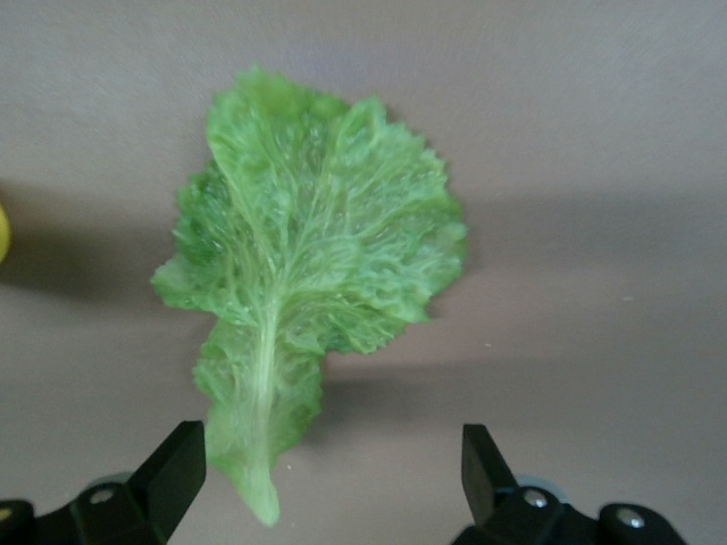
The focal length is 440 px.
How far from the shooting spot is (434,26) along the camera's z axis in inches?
6.48

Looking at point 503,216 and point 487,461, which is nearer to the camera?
point 487,461

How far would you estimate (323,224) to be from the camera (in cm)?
17.0

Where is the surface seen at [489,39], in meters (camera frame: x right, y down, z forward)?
(0.046, -0.089, 0.165)

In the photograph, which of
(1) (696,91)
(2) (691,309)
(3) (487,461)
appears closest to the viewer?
(3) (487,461)

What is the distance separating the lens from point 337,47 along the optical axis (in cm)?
16.8

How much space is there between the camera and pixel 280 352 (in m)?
0.18

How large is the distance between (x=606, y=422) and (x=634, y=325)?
0.05 meters

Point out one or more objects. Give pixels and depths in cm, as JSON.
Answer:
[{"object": "lettuce leaf", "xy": [307, 266], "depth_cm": 17.1}]

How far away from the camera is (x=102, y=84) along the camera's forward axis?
0.575 feet

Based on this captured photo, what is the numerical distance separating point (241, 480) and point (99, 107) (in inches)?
6.43

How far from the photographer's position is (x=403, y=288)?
175mm

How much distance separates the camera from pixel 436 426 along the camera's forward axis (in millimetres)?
209

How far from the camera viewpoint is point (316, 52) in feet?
0.55

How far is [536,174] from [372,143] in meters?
0.07

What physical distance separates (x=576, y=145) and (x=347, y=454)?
0.17m

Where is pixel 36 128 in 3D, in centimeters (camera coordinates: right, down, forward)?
(-13.7, -6.1, 18.1)

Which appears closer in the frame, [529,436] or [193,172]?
[193,172]
